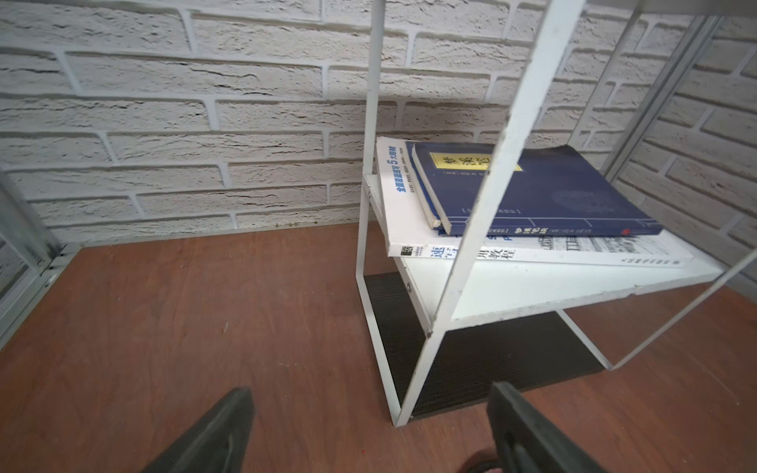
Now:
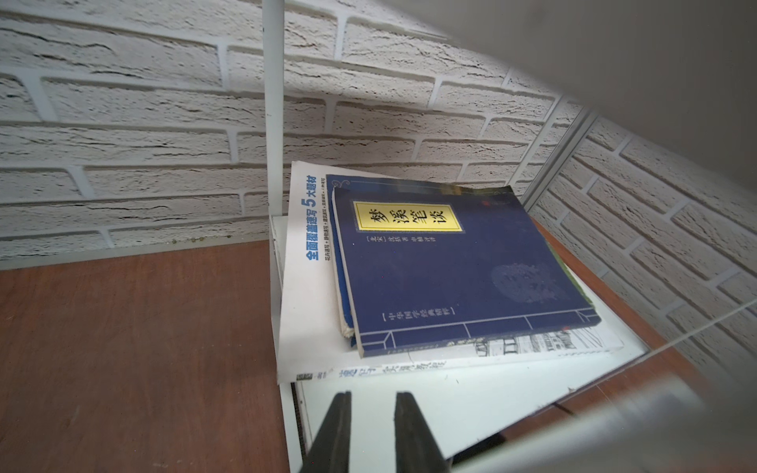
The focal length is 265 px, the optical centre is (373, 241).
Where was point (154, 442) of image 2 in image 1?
[277, 351]
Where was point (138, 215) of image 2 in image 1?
[255, 202]
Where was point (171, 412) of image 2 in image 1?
[287, 333]
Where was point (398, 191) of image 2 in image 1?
[465, 147]
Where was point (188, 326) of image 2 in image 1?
[294, 278]
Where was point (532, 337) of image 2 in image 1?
[593, 241]
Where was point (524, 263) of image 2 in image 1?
[585, 189]
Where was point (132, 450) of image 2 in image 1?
[263, 353]
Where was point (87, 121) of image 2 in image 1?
[235, 129]
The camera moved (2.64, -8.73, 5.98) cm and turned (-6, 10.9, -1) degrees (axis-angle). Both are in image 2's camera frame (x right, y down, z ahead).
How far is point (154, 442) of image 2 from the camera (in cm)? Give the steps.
Match in image 1: (277, 351)
Lens distortion: small, but non-square pixels can throw off triangulation
Estimated depth ≈ 24.8 cm
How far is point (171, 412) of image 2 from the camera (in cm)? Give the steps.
Match in image 1: (287, 333)
Lens distortion: small, but non-square pixels can throw off triangulation
Estimated depth ≈ 26.5 cm
